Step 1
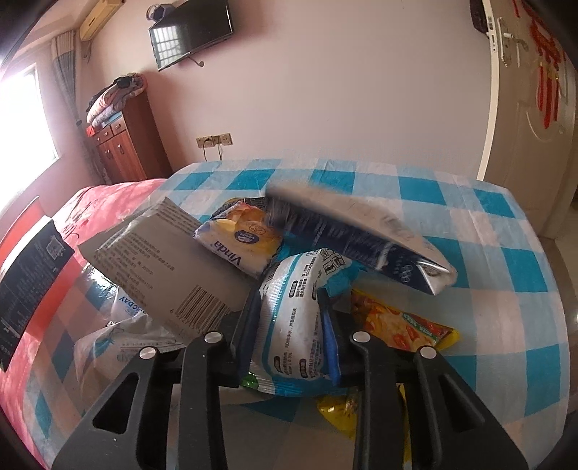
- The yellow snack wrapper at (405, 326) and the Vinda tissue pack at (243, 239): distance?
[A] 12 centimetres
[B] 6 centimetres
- A
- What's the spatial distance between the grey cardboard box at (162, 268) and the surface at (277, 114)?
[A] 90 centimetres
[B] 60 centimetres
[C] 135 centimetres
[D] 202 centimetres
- C
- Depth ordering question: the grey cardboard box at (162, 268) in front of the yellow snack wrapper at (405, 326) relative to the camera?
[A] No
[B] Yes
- A
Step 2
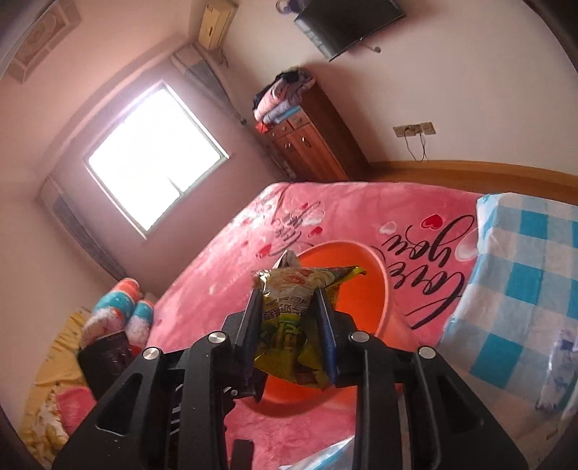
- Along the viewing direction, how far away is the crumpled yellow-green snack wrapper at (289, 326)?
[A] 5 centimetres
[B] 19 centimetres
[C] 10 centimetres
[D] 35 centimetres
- C
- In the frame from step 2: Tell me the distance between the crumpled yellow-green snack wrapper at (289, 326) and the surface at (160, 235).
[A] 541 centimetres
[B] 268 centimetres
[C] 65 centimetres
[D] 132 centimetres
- B
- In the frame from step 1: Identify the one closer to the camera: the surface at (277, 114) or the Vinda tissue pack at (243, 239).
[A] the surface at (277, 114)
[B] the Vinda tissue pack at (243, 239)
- B
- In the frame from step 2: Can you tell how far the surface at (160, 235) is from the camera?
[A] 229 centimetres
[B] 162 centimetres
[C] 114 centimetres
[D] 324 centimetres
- A
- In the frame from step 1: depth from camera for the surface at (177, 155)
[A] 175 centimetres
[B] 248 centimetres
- A
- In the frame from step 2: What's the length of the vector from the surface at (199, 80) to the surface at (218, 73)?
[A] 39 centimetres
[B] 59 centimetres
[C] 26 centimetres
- C
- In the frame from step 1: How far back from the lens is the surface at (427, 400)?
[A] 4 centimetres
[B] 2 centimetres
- A
